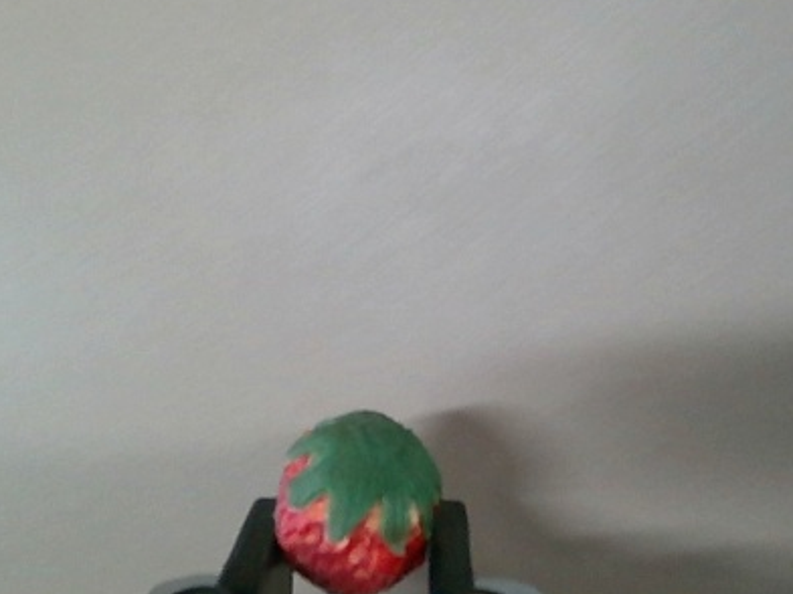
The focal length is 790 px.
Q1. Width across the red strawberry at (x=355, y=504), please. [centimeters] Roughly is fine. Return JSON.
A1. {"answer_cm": 3}

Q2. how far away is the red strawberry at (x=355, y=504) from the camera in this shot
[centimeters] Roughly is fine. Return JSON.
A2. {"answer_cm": 14}

